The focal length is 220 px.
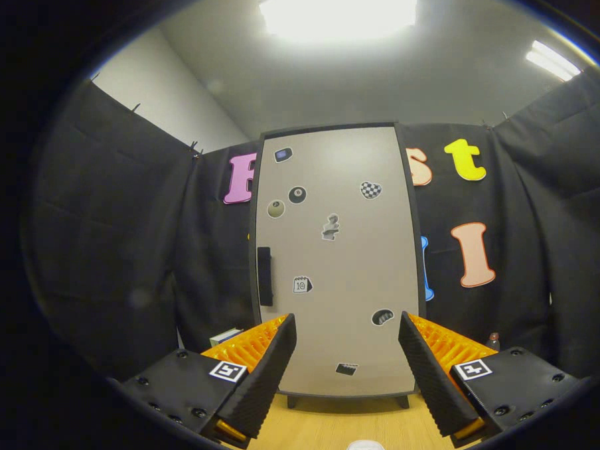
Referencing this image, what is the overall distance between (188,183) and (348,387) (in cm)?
142.2

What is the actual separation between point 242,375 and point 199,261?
1116 millimetres

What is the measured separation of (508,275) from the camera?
1.818 ft

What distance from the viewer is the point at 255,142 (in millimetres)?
1147

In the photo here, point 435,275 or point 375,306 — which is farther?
point 435,275

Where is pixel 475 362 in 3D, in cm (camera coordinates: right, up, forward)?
(6.9, -6.9, 5.1)

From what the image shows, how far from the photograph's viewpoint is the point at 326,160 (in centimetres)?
49.4

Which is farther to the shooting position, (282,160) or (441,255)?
(441,255)

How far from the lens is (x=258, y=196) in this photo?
1.722 ft

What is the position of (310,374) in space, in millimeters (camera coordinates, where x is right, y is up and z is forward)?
(-3, -403, 403)

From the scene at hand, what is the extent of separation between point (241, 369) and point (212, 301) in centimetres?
106.0

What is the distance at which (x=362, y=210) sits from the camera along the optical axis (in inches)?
17.34

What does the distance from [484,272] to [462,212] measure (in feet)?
1.046

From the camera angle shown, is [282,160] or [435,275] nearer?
[282,160]

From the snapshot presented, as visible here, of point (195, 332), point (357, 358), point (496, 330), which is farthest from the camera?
point (195, 332)

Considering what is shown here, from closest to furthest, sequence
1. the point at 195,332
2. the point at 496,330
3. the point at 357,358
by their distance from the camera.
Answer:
the point at 357,358
the point at 496,330
the point at 195,332

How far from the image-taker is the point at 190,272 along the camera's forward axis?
3.452 feet

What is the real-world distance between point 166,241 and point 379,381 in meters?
1.254

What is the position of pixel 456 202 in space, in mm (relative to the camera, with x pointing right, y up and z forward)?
(668, 120, 763)

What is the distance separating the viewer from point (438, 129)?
870mm

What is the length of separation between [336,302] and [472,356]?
14.71 inches

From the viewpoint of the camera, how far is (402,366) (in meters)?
0.344

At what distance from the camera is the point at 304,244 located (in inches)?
18.21
